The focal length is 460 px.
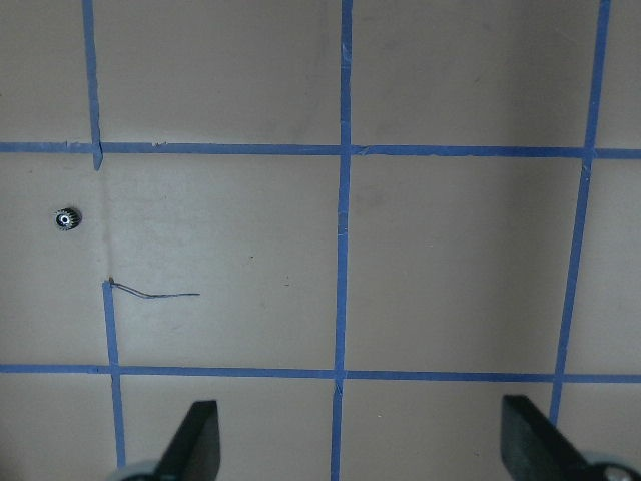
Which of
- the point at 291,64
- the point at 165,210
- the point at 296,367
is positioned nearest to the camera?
the point at 291,64

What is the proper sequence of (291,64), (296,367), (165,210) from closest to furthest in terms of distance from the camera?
(291,64) → (165,210) → (296,367)

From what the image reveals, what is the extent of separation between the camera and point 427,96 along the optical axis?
1.470 feet

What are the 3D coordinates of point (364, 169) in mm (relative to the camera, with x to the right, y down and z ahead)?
(38, -68, 463)

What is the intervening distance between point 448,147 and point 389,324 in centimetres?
19.3

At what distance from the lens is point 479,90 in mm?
447

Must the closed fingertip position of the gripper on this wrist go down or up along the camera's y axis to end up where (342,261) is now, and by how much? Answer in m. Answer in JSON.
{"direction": "up", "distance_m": 0.035}

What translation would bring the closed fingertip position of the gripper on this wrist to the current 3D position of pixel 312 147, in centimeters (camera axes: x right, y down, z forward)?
(-2.4, -14.9, 29.9)

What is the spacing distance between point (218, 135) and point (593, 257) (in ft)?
1.319

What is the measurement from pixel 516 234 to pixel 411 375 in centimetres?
18.7

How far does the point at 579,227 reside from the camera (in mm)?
473

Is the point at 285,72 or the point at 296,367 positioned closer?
the point at 285,72

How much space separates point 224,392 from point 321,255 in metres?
0.190

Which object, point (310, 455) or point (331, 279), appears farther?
point (310, 455)

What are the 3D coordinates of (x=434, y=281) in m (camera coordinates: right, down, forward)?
(0.113, 0.046, 0.486)

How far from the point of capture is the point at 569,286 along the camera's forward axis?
0.485 metres

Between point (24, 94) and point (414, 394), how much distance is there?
50.6 cm

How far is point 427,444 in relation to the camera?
524 mm

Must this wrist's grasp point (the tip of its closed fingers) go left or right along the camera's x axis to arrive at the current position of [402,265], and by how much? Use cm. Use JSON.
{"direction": "right", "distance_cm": 6.8}

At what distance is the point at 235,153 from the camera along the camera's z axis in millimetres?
461

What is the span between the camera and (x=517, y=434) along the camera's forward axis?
5.23 inches

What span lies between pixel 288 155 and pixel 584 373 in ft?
1.300

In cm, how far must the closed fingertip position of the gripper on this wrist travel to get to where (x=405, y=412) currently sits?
38.9

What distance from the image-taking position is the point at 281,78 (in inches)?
17.55

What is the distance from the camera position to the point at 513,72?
44.3cm

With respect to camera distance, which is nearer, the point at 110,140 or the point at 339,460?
the point at 110,140

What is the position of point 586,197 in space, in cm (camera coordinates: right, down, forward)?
(26.2, -4.0, 46.7)
